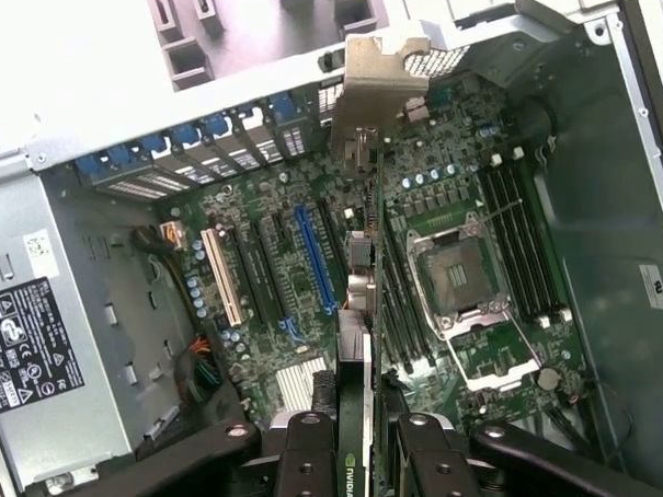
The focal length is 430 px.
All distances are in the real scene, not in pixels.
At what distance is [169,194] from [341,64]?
0.678ft

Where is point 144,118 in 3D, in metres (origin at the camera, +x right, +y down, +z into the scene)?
(-0.100, -0.070, 0.231)

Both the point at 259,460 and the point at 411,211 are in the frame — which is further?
the point at 411,211

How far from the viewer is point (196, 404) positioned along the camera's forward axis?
30.6cm

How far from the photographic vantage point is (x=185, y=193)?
0.381 metres

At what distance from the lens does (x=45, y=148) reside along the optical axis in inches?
9.13

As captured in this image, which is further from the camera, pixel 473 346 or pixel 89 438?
pixel 473 346

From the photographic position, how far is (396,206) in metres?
0.382

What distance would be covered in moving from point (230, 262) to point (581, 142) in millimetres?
290

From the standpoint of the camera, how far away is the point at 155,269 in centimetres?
34.5

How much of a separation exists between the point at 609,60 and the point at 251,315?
1.034ft

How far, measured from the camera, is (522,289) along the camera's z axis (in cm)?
38.1

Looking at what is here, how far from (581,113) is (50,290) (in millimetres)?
346

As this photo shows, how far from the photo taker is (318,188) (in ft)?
1.254

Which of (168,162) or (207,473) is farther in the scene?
(168,162)

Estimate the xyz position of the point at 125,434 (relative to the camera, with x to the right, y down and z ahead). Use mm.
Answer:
(-115, 103, 238)

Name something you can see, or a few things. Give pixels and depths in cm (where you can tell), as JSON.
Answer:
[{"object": "gpu", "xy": [362, 347]}, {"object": "CPU socket", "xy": [458, 274], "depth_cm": 38.1}]

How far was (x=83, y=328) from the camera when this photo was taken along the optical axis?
23.7 cm
